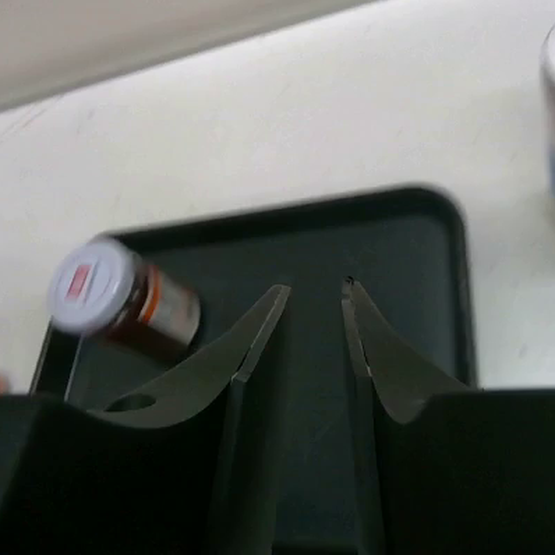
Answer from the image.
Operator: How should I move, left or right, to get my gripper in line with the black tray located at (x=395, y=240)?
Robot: right
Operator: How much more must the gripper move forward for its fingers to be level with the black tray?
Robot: 16.6 centimeters
